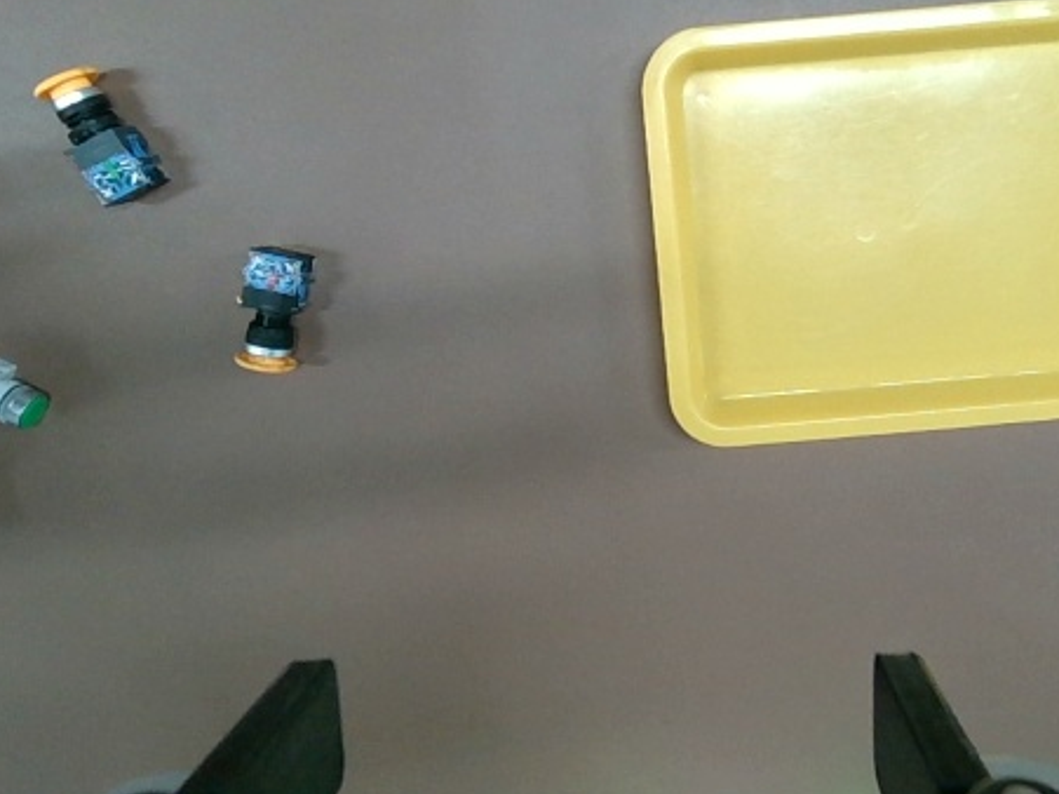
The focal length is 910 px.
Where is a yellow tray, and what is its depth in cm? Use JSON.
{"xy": [921, 207], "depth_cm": 59.0}
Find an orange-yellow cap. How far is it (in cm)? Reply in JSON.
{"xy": [81, 78], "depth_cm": 54.6}
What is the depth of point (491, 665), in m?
0.664
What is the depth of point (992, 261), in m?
0.598
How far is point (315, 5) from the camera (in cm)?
56.2
